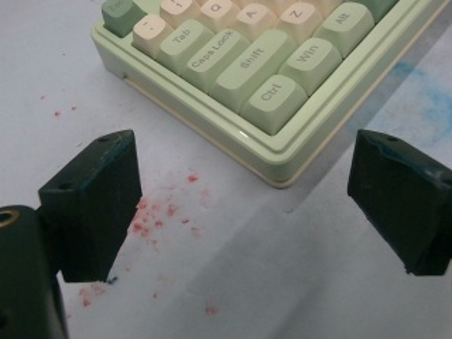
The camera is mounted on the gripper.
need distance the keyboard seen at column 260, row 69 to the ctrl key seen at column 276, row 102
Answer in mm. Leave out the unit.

18

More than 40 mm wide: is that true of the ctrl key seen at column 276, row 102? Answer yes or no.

No

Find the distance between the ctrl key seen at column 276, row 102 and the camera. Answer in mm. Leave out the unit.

117

